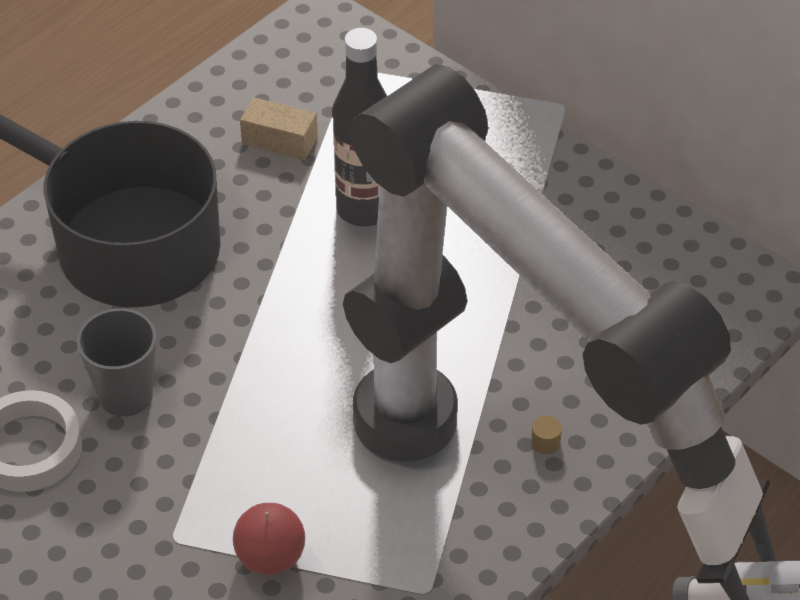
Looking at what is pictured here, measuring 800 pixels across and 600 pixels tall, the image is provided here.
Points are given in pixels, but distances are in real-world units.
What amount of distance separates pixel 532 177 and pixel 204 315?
1.253ft

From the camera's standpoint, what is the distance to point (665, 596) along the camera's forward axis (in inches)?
101.09

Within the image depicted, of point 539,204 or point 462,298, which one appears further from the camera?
point 462,298

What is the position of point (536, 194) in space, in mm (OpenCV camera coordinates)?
(105, -81, 1583)

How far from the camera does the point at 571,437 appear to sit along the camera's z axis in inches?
76.41

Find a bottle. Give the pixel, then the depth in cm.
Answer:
[347, 105], 200.3 cm

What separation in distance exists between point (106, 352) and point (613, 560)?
89.0cm

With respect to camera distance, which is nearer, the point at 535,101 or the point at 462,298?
the point at 462,298

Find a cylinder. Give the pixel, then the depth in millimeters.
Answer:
[546,434], 1913 millimeters

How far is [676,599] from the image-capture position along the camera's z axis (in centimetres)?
166.7

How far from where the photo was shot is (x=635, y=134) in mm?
2496

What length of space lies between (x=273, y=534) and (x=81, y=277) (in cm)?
38.6

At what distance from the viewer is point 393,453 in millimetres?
1910

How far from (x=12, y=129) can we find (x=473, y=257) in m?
0.480

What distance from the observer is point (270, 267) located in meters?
2.081

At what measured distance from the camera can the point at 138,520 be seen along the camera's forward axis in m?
1.880

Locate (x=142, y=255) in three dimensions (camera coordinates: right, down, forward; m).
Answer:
(-0.248, -0.043, 1.987)

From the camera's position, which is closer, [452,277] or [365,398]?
[452,277]

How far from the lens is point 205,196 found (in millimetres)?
2109
